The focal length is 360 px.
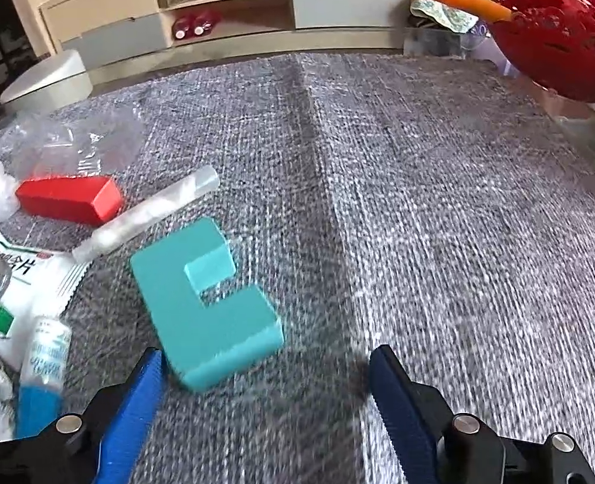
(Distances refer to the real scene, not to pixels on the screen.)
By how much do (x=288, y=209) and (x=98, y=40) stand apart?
146.9 cm

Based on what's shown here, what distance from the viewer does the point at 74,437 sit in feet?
0.199

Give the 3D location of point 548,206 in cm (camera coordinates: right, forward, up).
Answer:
(14.5, 17.0, 2.2)

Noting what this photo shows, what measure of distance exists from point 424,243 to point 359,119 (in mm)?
105

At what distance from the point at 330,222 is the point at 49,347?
0.437 feet

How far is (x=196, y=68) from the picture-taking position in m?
0.316

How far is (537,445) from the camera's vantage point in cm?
6.4

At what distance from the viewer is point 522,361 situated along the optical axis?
0.386ft

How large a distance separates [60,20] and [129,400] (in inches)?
63.07

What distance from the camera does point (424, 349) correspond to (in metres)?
0.125

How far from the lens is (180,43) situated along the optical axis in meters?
1.263

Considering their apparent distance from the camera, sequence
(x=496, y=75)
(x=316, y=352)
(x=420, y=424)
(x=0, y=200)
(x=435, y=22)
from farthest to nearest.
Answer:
(x=435, y=22)
(x=496, y=75)
(x=0, y=200)
(x=316, y=352)
(x=420, y=424)

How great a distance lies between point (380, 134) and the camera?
0.214m

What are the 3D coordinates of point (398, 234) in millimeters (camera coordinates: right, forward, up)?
(46, 161, 4)

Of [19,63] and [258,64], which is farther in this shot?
[19,63]

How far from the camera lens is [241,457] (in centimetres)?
10.3

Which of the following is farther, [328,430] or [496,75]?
[496,75]
